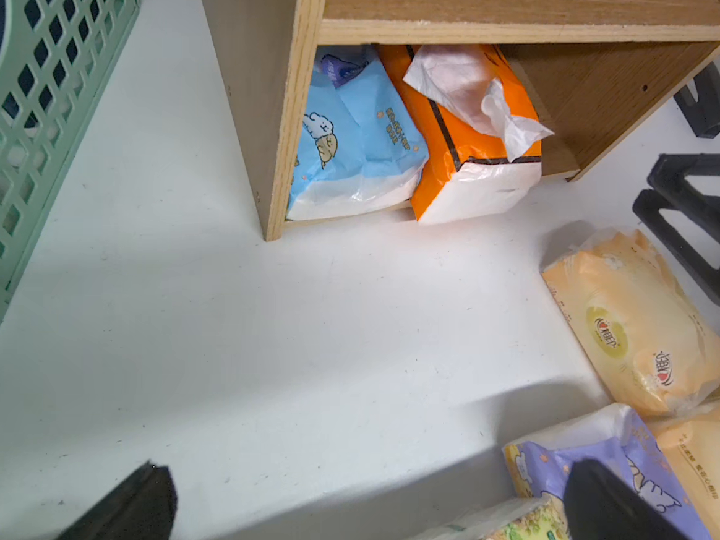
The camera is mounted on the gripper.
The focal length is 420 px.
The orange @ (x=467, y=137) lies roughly 0.228 m from the fingertips.
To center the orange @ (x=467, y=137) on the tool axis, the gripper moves 0.063 m to the right and 0.023 m up.
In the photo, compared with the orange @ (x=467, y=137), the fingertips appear lower.
